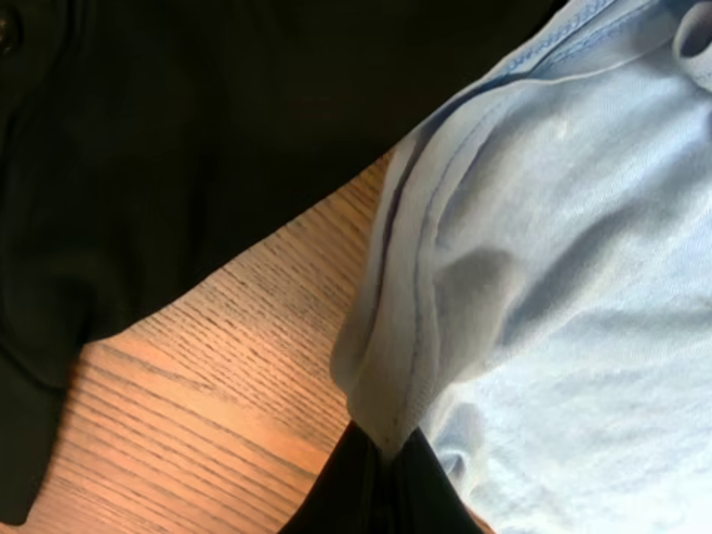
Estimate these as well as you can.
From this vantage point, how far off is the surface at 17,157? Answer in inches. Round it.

Looks like 5 inches.

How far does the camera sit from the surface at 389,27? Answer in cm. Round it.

It's about 13 centimetres away.

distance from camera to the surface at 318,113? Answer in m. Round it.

It's roughly 0.14 metres from the lens.

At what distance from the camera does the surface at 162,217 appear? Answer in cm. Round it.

Estimated at 15 centimetres.

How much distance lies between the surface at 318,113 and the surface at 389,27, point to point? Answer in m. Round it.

Close to 0.03 metres.

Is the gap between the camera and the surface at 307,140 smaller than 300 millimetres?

Yes.

